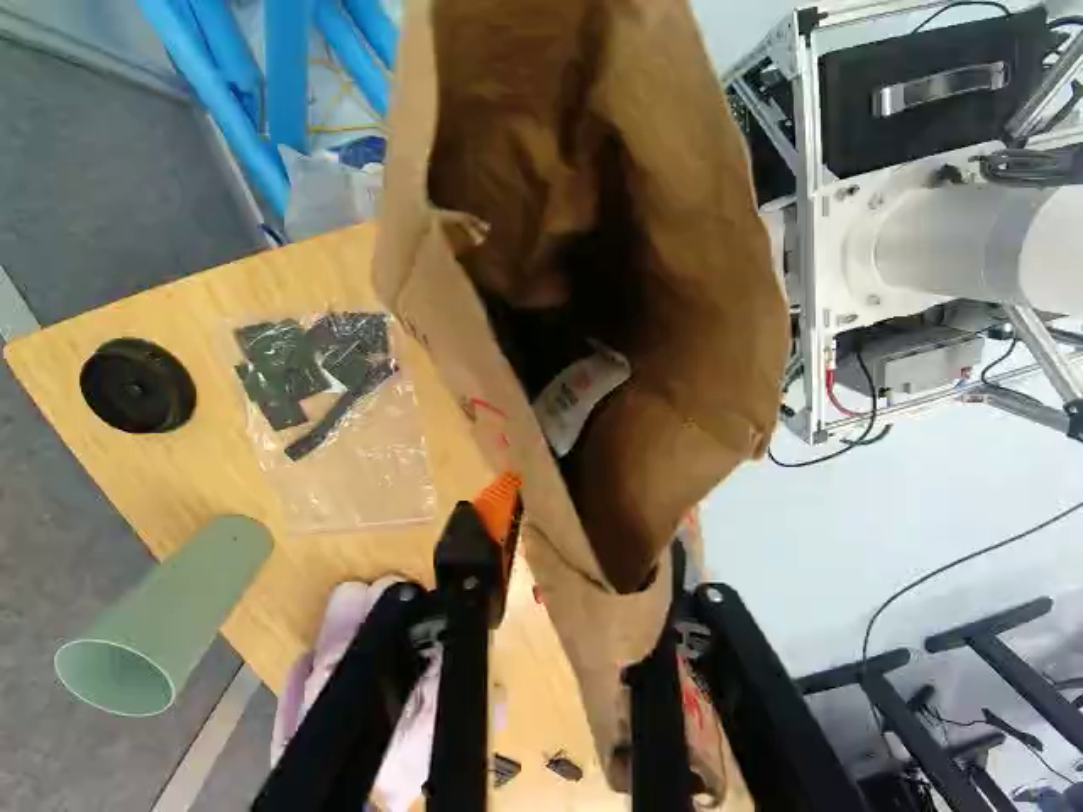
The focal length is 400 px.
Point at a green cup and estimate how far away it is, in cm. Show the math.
Pixel: (129, 667)
Opposite edges: (142, 580), (203, 653)
Apparent size = √((203 − 142)² + (653 − 580)²) = 95 px
Real size ≈ 7.9 cm
Depth = focal length × real size ÷ apparent size = 400 × 7.9 ÷ 95 = 33.3 cm
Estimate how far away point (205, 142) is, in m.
0.774
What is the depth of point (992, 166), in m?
0.425
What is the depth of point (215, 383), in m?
0.381
